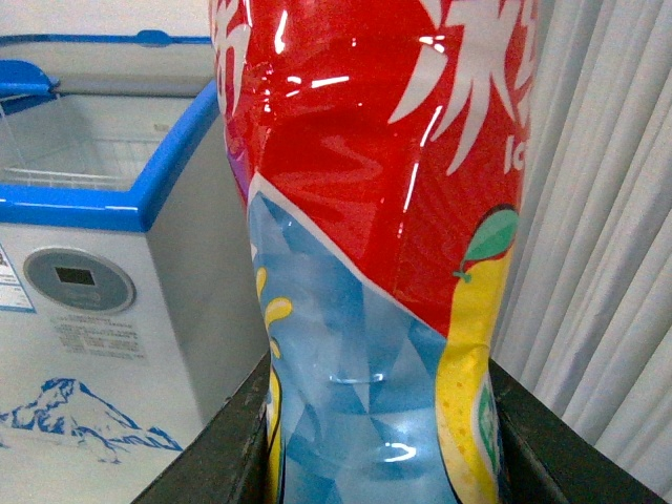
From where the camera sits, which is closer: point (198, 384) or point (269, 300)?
point (269, 300)

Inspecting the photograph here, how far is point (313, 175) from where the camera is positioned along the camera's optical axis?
62mm

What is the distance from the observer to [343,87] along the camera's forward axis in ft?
0.20

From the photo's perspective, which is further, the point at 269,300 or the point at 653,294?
the point at 653,294

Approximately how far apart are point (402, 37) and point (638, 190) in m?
0.38

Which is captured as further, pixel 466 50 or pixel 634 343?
pixel 634 343

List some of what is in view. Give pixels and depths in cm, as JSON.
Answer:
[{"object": "drink", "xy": [377, 209], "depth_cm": 6.1}, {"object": "fridge", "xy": [116, 205], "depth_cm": 33.1}]

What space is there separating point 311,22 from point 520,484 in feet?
0.26

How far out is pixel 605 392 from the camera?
1.302 ft

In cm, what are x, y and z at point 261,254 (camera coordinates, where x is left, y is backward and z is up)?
(1.2, -6.7, 0.0)

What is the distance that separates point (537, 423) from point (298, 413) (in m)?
0.04

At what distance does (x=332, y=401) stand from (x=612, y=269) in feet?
1.32

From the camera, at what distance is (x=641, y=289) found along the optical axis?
0.35 metres

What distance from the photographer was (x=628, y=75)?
374 millimetres

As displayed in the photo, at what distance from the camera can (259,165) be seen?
64 mm

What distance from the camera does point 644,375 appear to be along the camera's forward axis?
1.161 feet

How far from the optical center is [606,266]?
1.278 feet

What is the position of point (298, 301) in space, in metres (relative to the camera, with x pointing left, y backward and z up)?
(0.006, -0.064, -0.007)
